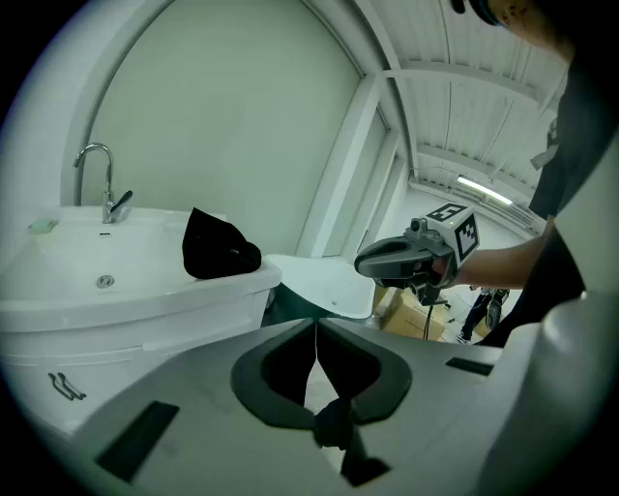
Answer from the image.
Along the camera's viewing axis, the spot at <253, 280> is 0.35 meters out.
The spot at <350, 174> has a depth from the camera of 1.29 meters.
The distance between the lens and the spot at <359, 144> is 1.17 meters.
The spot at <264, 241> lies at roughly 1.13 meters from the camera.
